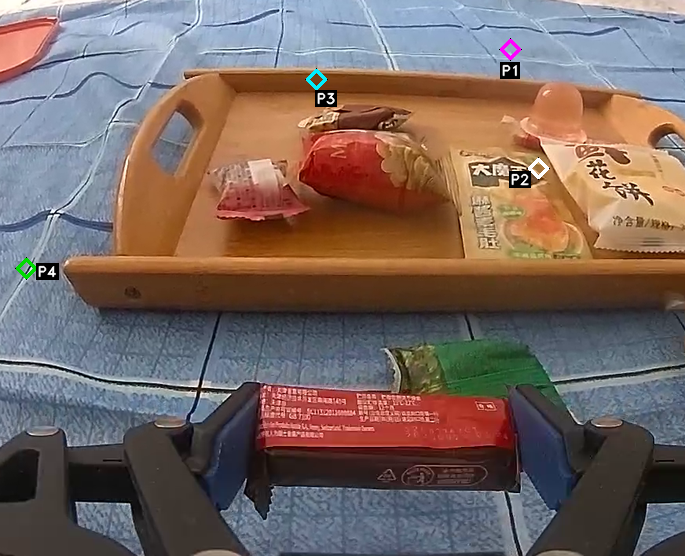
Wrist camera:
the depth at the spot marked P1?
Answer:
0.566 m
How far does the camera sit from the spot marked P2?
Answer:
0.335 m
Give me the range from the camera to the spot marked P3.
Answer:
0.420 m
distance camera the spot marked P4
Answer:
0.265 m
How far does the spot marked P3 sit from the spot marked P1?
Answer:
0.260 m
